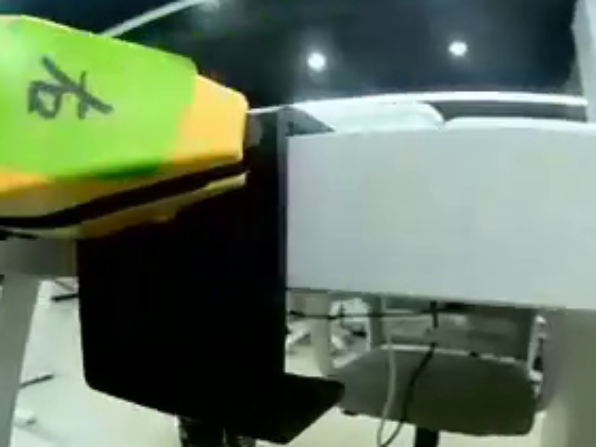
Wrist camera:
[request] Camera-to-point 103,422 range (centimeters)?
[reply] 156.3
[request] Which object, the white tabletop located at 567,213 or the black fixture located at 184,320, has more distance to the camera?
[reply] black fixture
[request] please estimate depth for point 130,401
Measure in centimeters.
[reply] 7.9
[request] Distance between point 379,156 and point 103,422 please
Measure in centimeters.
[reply] 187.7
